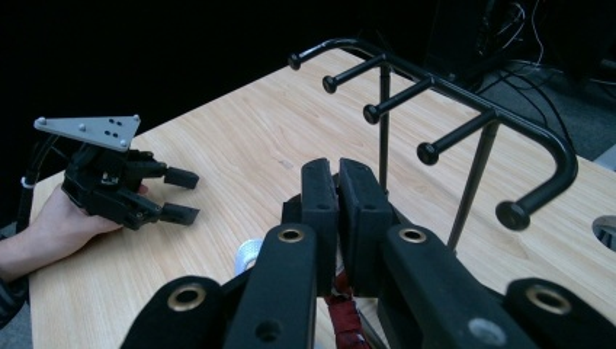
### Which is the more distant of the spot at <26, 204> and the spot at <308, 255>?
spot at <26, 204>

### What's the z-distance of the spot at <491, 170> from the camera? (Unit: m) Leave out the unit.
0.382

### Guess how far the spot at <238, 160> is from the lens. (Unit: m) Leave out the unit.
0.448

### What's the distance to the spot at <307, 102> from the camera position? (Unit: m) Leave out the unit.
0.527

